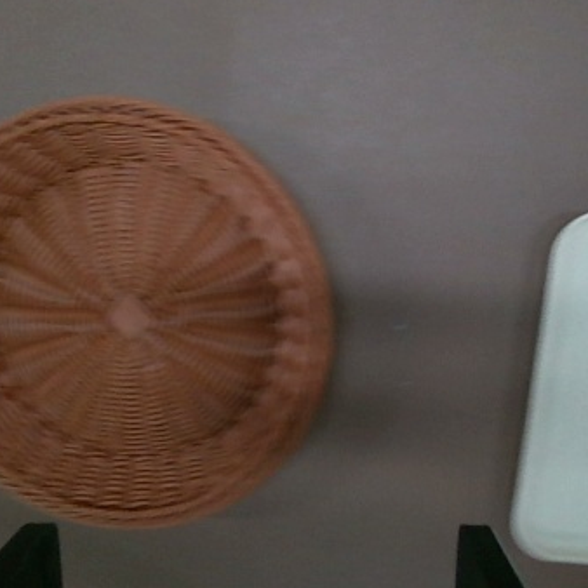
- lateral correction for the basket @ (113, 312): 132 mm left
- the basket @ (113, 312) vertical alignment error from the gripper's centerline, hand camera: 2 mm up
